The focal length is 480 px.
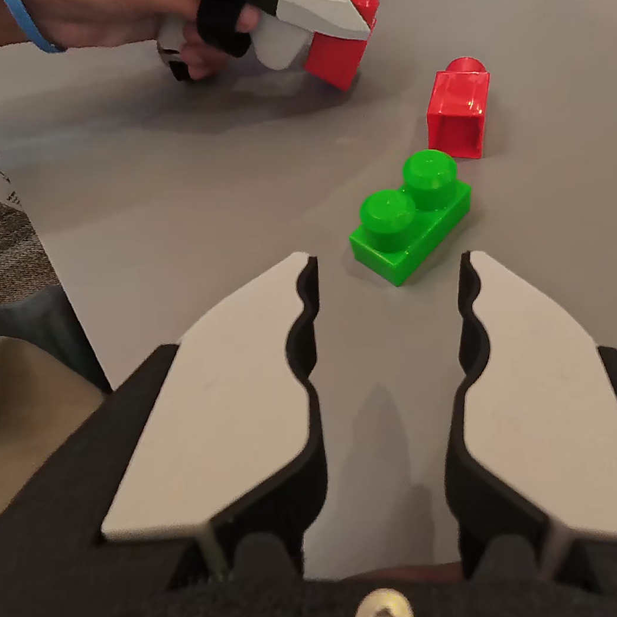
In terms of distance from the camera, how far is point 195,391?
87 millimetres

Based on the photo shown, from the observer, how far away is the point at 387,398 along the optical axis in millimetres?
214

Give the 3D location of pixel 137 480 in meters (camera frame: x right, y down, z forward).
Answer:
(-0.023, 0.024, 0.073)

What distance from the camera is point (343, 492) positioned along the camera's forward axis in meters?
0.200

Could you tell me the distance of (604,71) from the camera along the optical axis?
0.903 ft

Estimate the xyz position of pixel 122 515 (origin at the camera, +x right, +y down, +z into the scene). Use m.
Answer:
(-0.023, 0.027, 0.069)

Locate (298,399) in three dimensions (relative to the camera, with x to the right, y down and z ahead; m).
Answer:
(-0.001, 0.015, 0.082)

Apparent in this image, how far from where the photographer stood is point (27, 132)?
1.240 feet

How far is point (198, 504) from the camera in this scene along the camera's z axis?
0.226 ft

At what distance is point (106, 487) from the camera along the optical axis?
0.240 ft

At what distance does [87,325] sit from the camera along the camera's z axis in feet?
0.910

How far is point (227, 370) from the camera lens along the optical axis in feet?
0.297
